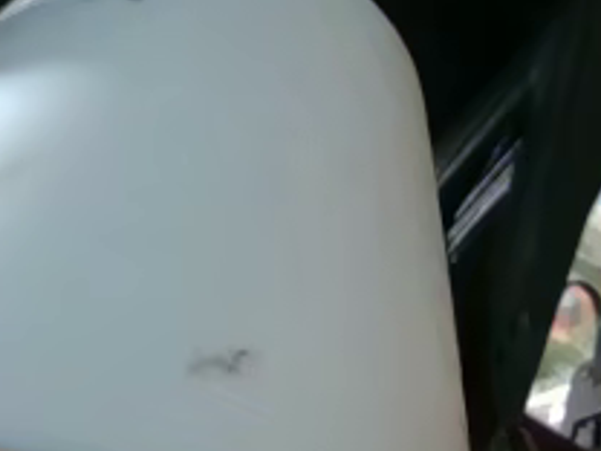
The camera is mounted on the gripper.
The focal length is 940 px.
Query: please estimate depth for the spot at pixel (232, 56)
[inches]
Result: 3.7 inches
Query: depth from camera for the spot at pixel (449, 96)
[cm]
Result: 15.5 centimeters
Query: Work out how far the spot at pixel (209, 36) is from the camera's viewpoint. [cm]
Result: 9.5 centimeters
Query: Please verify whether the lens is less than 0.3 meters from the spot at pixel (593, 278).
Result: no
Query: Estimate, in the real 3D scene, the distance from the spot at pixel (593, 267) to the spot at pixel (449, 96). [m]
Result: 0.456 meters
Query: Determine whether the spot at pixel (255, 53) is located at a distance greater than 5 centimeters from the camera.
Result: yes
